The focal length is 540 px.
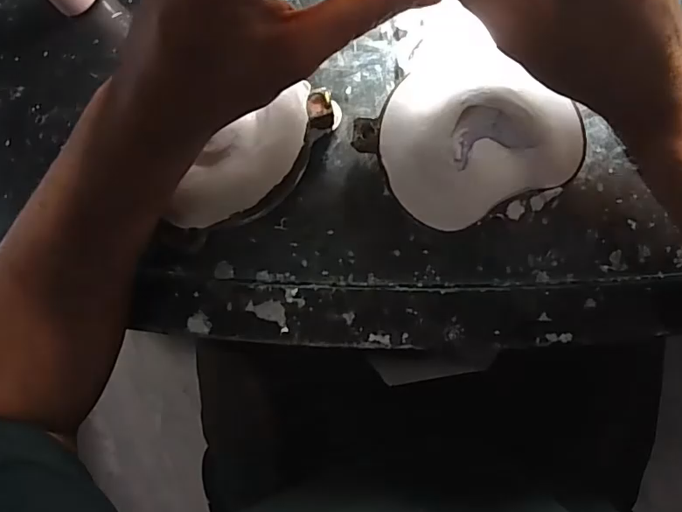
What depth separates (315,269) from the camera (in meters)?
0.292

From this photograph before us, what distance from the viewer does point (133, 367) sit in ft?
3.585

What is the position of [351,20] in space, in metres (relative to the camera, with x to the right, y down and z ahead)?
(0.003, -0.089, 0.191)

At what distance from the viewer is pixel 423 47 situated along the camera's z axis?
285mm

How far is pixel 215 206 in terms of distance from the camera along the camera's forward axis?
269 mm

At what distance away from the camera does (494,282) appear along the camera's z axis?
27.9 centimetres

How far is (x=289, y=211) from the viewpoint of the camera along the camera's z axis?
0.971ft

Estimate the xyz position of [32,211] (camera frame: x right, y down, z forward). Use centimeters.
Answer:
(-15.1, -1.5, 23.1)

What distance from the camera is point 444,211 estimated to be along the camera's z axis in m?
0.256

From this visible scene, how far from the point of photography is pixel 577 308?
0.269m

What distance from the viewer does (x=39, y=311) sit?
0.235 m
